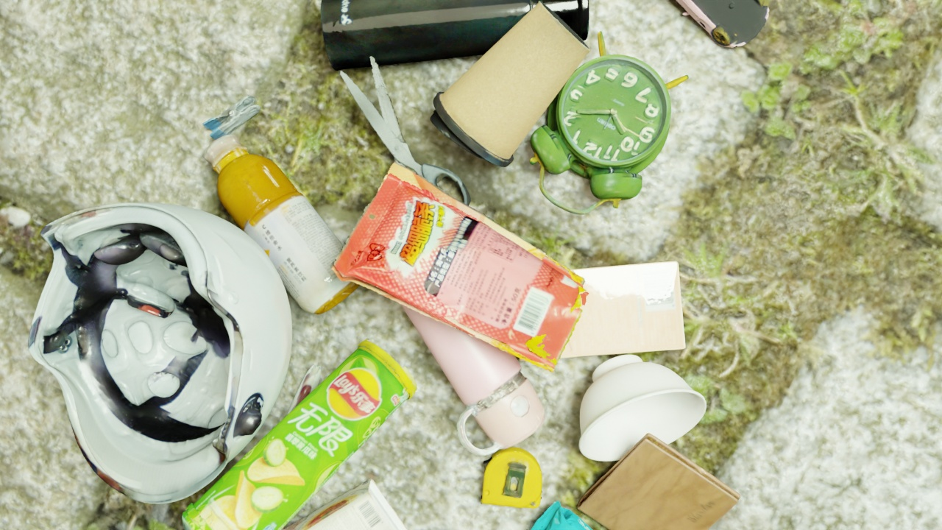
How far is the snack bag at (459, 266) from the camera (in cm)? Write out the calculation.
Endpoints: (360, 218), (575, 325)
Actual size ≈ 20.9 cm
Size in pixels = √((575 - 360)² + (325 - 218)²) = 240 px
Focal length ≈ 680 px
Depth = focal length × actual size / size in pixels = 680 × 20.9 / 240 = 59.2 cm
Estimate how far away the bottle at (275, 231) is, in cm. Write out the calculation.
Endpoints: (216, 138), (341, 301)
Actual size ≈ 19.6 cm
Size in pixels = √((341 - 216)² + (301 - 138)²) = 205 px
Depth = focal length × actual size / size in pixels = 680 × 19.6 / 205 = 65.0 cm
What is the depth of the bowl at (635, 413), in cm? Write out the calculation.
Endpoints: (579, 407), (706, 407)
Actual size ≈ 11.6 cm
Size in pixels = 706 - 579 = 127 px
Depth = focal length × actual size / size in pixels = 680 × 11.6 / 127 = 62.1 cm
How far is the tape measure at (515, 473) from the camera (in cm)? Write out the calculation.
Endpoints: (483, 477), (542, 477)
Actual size ≈ 5.7 cm
Size in pixels = 542 - 483 = 59 px
Depth = focal length × actual size / size in pixels = 680 × 5.7 / 59 = 65.7 cm
